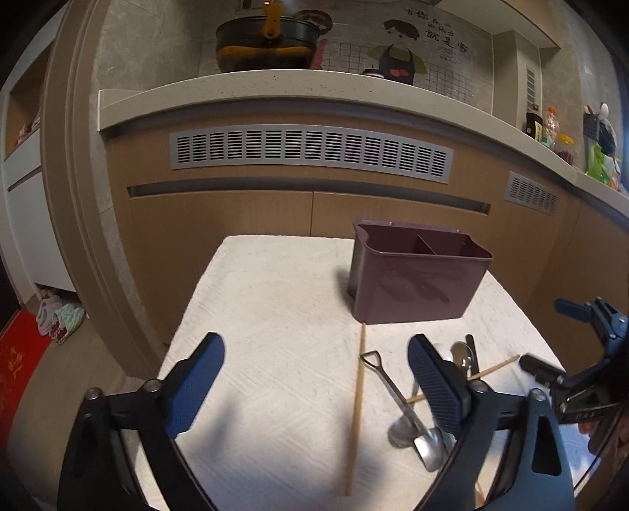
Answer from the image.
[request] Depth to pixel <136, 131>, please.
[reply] 0.359 meters
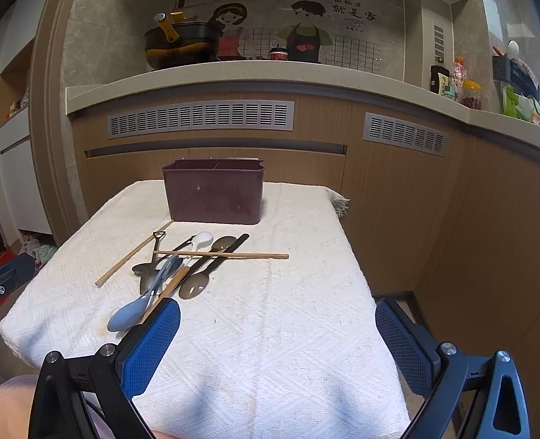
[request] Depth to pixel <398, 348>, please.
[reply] 0.075 meters
